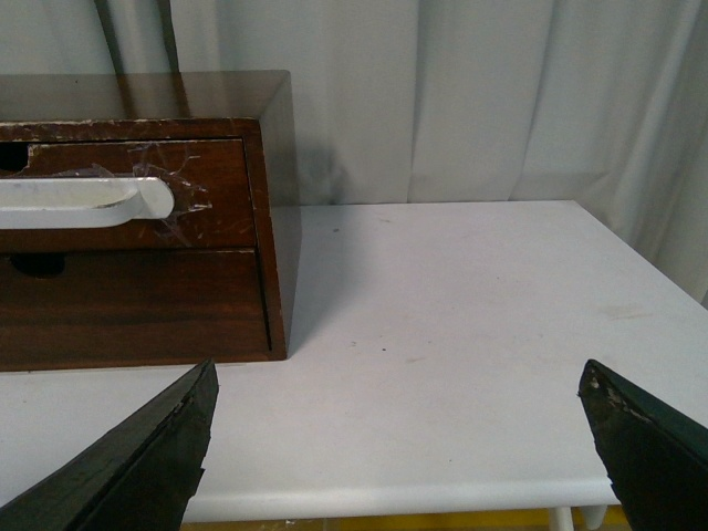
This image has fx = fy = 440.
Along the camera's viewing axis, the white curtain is 60.7 cm out.
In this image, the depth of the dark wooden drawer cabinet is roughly 34.0 cm.
